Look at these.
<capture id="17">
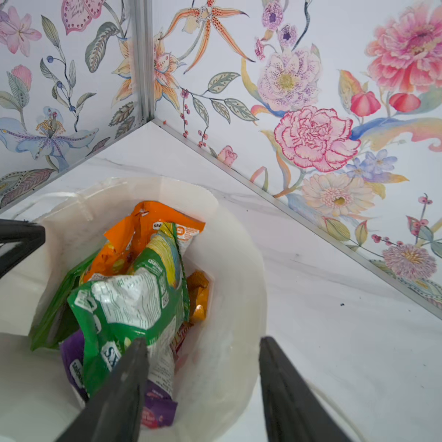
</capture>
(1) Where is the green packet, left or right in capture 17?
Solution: left
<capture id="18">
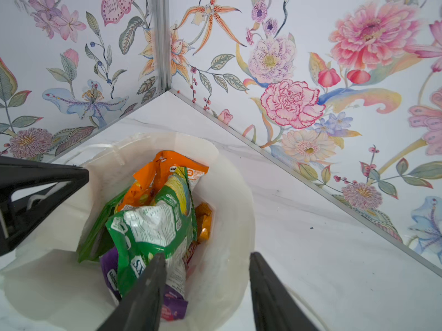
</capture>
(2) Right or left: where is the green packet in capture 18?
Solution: left
